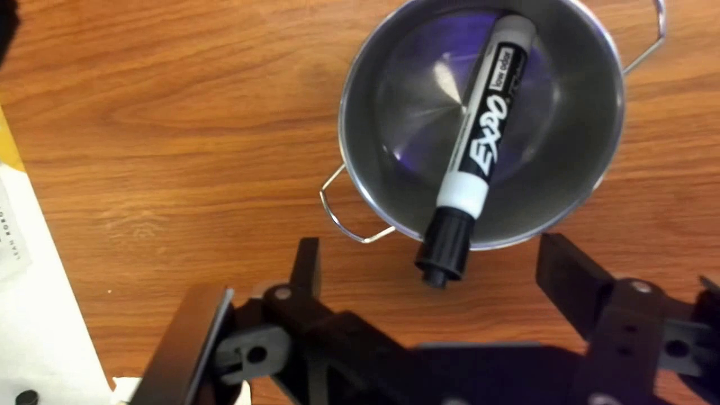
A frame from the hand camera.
Distance of the spot at (251, 247) from the lens? [inches] Answer: Roughly 10.5 inches from the viewpoint.
Distance of the spot at (367, 54) from the lens? [inches] Answer: Roughly 6.1 inches from the viewpoint.
Distance of the marker at (478, 148) from the lens? [inches] Answer: Roughly 6.4 inches from the viewpoint.
Distance of the spot at (40, 232) from the lens? [inches] Answer: Roughly 52.2 inches from the viewpoint.
Distance of the spot at (138, 173) from the lens? [inches] Answer: Roughly 10.4 inches from the viewpoint.
Distance of the spot at (217, 86) from the lens? [inches] Answer: Roughly 9.3 inches from the viewpoint.
